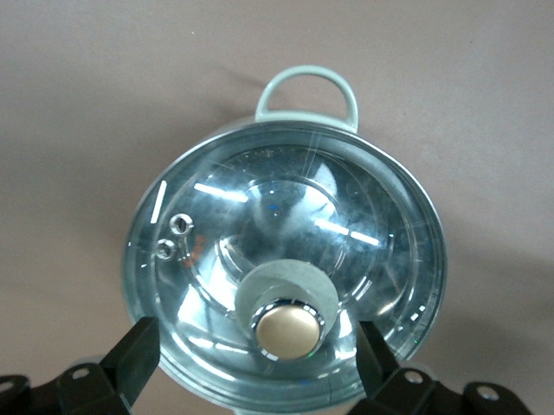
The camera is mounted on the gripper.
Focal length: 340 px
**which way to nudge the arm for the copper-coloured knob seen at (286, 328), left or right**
For the copper-coloured knob seen at (286, 328), it's right.

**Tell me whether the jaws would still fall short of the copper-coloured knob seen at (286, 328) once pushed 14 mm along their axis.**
Yes.

